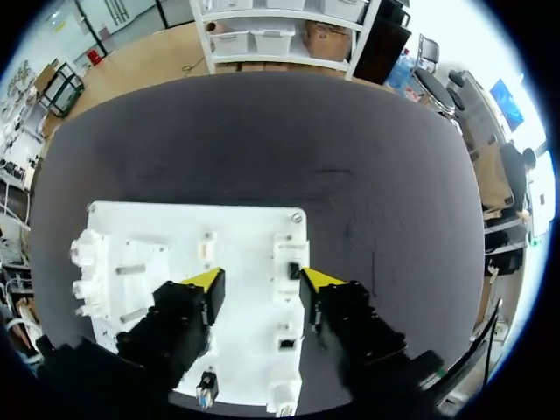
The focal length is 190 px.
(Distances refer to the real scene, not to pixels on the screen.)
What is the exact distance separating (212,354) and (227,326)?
0.04 m

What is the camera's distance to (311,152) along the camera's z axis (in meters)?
0.21

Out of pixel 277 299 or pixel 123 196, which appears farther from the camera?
pixel 123 196

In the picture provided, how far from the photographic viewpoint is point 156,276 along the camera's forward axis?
15.5cm

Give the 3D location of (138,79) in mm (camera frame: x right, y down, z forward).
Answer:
(-1281, -1225, 1144)

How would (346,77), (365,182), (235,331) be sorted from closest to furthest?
1. (235,331)
2. (365,182)
3. (346,77)

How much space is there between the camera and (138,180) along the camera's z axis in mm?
193

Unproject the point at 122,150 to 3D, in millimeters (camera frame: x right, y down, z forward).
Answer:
(-219, -80, 203)

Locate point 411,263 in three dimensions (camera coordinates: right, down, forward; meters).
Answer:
(0.181, 0.076, 0.177)

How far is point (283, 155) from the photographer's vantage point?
20.4 cm

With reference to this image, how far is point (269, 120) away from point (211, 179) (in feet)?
0.34

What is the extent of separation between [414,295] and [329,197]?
0.595 feet

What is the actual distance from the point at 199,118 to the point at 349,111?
210 millimetres

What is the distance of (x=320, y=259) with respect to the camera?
0.584ft

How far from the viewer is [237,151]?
204 mm

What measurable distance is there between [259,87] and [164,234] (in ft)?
0.76

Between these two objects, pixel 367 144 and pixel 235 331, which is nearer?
pixel 235 331

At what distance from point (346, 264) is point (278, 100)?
0.22m

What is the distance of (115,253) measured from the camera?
0.532ft

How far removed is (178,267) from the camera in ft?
0.54

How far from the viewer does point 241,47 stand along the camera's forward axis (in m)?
0.93

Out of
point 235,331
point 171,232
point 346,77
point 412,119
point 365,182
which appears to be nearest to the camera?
point 235,331

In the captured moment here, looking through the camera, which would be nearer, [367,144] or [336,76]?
[367,144]
